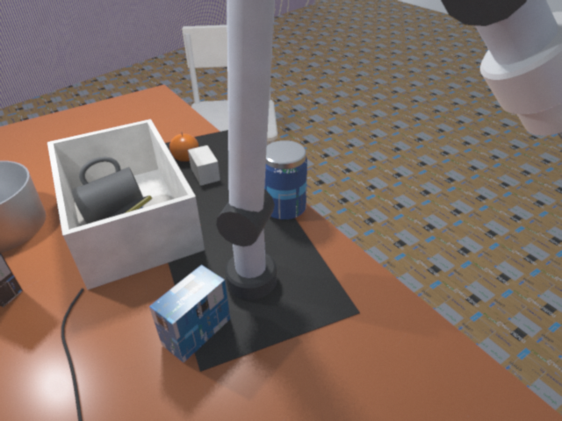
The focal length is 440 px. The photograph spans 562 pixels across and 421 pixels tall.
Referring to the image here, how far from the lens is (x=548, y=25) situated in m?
0.33

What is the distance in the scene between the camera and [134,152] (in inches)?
36.43

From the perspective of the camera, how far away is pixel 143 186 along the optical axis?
924 mm

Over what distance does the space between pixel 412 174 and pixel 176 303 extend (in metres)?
2.24

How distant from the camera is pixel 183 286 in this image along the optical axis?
595 mm

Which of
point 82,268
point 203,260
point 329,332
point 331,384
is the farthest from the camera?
point 203,260

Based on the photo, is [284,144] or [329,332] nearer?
[329,332]

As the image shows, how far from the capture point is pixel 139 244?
70.3 centimetres

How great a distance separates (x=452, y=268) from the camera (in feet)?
6.56

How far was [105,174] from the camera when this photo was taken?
0.92 m

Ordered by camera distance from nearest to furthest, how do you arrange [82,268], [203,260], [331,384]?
[331,384]
[82,268]
[203,260]

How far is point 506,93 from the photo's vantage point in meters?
0.36

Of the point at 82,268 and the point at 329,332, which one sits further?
the point at 82,268

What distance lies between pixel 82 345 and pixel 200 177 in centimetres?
40.7

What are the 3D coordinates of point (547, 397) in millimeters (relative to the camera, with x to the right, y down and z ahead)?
(930, 654, 1520)

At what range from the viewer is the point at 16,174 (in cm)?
85.5

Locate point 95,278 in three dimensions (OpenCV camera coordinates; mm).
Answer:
(-299, 110, 702)

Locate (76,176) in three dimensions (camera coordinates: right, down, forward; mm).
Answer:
(-421, -70, 898)

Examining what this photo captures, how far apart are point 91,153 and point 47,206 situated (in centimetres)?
14.0

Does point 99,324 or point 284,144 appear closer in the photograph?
point 99,324

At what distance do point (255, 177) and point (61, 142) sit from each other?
1.624ft

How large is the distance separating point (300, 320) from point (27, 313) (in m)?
0.42

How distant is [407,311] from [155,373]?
37.6cm
